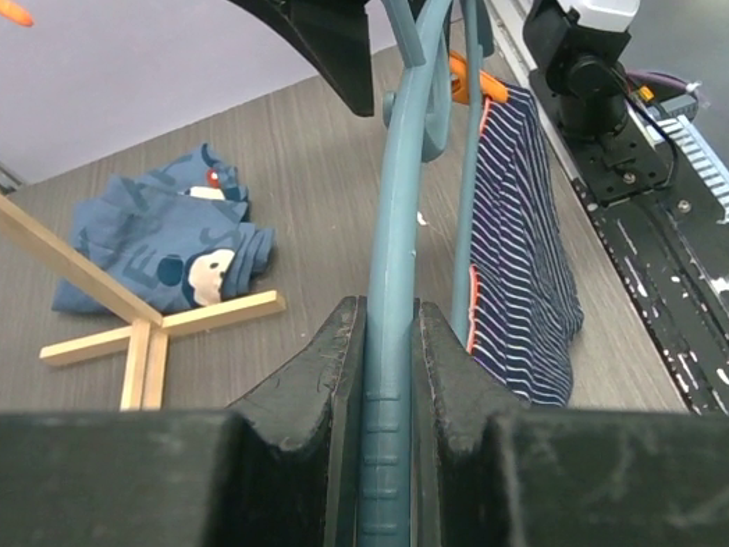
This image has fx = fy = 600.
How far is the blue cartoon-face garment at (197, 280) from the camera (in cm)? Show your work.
True span ≈ 5.0 cm
Endpoints: (195, 256), (200, 304)
Span in the image = √((200 - 195)² + (304 - 256)²) = 48 px
Distance = focal length · true span / span in the image = 600 · 5.0 / 48 = 62.5 cm
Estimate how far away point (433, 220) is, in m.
0.612
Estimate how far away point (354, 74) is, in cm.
36.4
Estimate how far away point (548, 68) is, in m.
0.513
